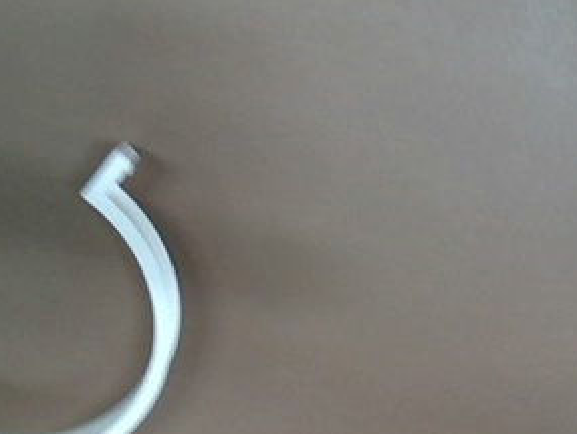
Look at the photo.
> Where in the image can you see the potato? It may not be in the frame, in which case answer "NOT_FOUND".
NOT_FOUND
> Where in the image do you see a white clip, and how far from the camera (in cm)? It may not be in the frame, in which case answer "NOT_FOUND".
<120, 420>, 37.8 centimeters
